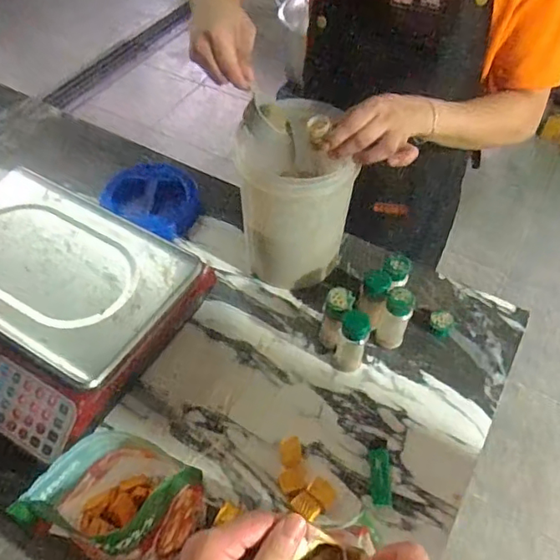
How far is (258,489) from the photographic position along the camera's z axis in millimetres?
660

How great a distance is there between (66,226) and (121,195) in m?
0.192

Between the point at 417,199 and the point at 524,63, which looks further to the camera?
the point at 417,199

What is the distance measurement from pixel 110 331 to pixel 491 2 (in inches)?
26.47

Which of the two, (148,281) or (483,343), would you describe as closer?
(148,281)

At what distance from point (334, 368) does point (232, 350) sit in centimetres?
14.4

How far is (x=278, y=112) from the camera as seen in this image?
713 mm

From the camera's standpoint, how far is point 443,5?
30.22 inches

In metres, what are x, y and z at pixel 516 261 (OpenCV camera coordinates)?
(1.009, -0.080, 2.357)

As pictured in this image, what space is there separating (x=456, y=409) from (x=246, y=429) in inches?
11.01

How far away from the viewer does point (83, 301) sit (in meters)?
0.696

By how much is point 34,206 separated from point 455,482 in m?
0.680

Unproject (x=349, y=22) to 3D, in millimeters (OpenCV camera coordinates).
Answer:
(105, -387, 831)

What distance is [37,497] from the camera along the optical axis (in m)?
0.478

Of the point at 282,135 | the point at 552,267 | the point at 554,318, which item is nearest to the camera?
the point at 282,135

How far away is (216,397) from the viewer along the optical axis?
28.88 inches

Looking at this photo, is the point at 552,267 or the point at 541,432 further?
the point at 552,267

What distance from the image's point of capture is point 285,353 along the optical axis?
30.75 inches

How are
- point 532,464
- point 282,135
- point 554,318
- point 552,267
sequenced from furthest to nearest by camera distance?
point 552,267 → point 554,318 → point 532,464 → point 282,135

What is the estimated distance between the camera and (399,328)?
780 mm

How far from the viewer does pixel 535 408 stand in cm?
171.2

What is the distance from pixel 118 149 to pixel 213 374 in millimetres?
630

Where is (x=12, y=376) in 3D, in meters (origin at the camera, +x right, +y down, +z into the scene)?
(-0.323, 0.117, 0.669)
